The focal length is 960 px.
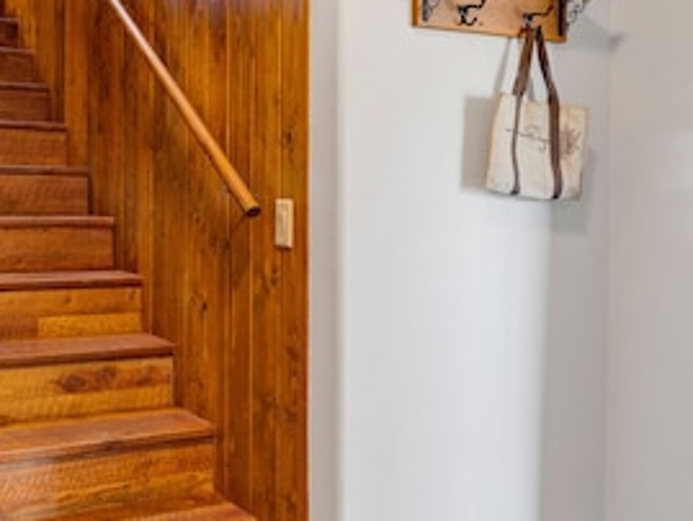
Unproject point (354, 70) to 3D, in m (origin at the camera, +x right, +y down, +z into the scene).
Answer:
(0.01, -0.40, 2.04)

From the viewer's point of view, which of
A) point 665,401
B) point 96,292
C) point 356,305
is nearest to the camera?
point 356,305

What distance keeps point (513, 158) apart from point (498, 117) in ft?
0.33

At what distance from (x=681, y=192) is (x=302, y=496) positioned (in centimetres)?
116

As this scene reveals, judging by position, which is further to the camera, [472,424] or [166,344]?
[166,344]

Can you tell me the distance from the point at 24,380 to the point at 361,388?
102cm

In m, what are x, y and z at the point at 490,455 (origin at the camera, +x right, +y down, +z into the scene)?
(0.34, 0.46, 2.33)

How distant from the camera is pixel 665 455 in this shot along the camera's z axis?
2.45 m

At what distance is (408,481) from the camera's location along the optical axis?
2.18 meters

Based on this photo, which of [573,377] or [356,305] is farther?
[573,377]

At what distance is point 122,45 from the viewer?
319 centimetres

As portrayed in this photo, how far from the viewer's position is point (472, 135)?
2254 mm

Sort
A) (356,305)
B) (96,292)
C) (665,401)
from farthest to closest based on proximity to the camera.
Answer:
(96,292) > (665,401) > (356,305)

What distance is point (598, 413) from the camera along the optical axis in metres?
2.56

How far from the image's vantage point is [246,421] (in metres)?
2.40

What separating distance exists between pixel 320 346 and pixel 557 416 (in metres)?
0.72

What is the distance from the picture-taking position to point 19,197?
11.1 ft

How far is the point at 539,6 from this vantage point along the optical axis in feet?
7.75

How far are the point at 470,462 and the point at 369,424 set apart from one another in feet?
1.06

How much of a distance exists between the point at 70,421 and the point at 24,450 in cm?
31

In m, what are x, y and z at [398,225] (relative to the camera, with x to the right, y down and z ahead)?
(0.11, -0.08, 2.14)

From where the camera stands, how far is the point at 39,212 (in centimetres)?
344
